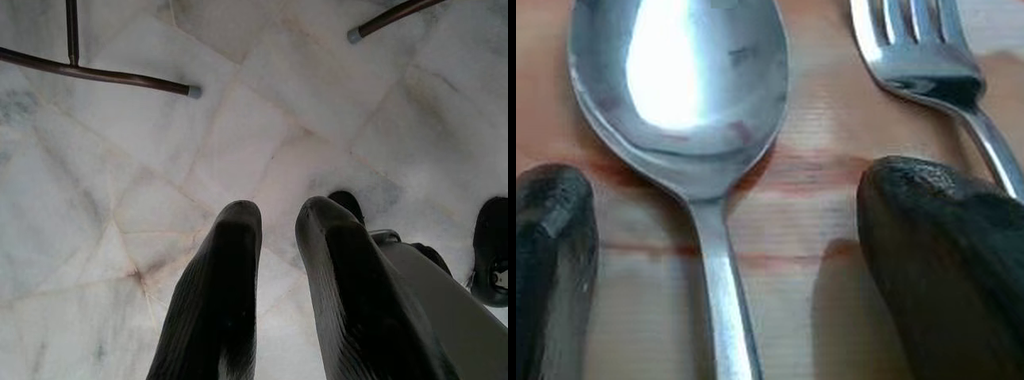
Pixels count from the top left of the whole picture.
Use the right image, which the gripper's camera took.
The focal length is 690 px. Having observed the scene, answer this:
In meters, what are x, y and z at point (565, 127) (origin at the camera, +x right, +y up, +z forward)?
(-0.034, 0.010, 0.111)

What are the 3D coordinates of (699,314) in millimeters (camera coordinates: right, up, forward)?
(-10, -17, 96)

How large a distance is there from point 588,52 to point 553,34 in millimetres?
16

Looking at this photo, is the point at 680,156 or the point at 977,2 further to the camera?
the point at 977,2

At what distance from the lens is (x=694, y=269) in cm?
10.0

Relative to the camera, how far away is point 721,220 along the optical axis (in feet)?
0.335

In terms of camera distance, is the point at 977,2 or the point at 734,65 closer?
the point at 734,65

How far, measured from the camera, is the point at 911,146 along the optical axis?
0.122 meters

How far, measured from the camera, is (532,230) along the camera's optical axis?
0.084 meters

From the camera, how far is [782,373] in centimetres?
9.2

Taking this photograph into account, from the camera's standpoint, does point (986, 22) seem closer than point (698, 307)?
No

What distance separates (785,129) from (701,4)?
2.7cm

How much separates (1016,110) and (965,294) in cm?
6.5

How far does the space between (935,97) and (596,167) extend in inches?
2.42

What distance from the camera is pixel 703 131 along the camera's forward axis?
0.112 meters

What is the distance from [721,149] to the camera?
110 mm

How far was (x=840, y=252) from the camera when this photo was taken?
0.106 meters
